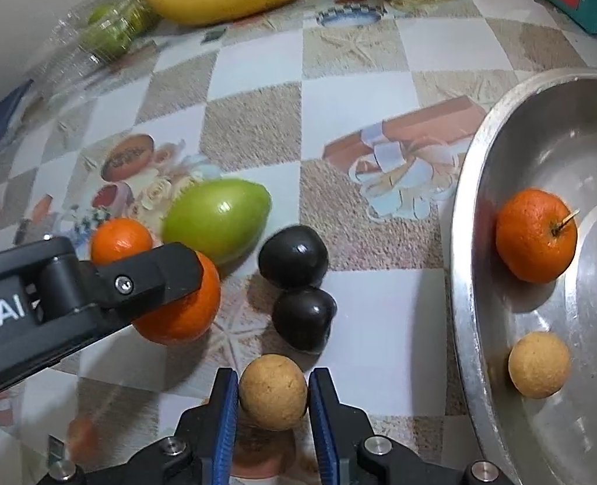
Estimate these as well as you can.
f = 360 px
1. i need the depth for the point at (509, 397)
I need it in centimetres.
Estimated at 10.7 cm.
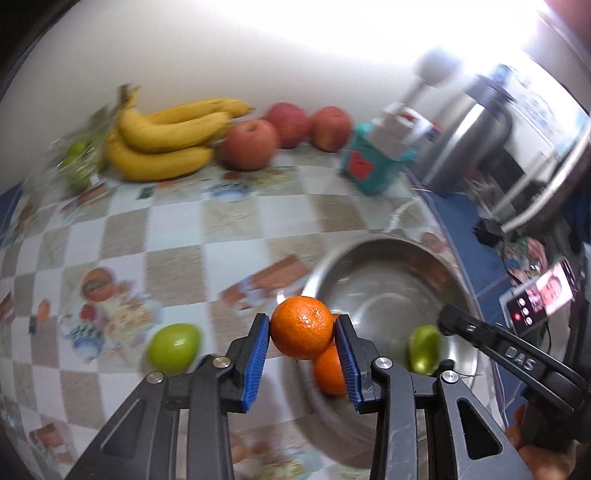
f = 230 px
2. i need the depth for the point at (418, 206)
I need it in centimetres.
Estimated at 34.7 cm.
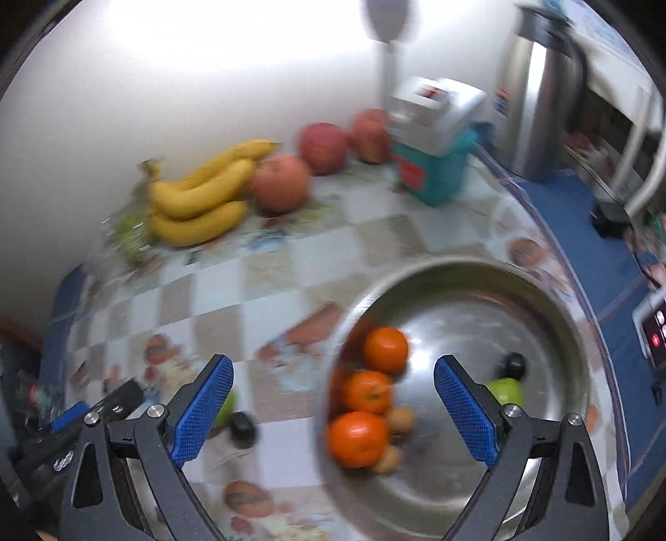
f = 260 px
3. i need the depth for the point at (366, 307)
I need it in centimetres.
Estimated at 19.9 cm.
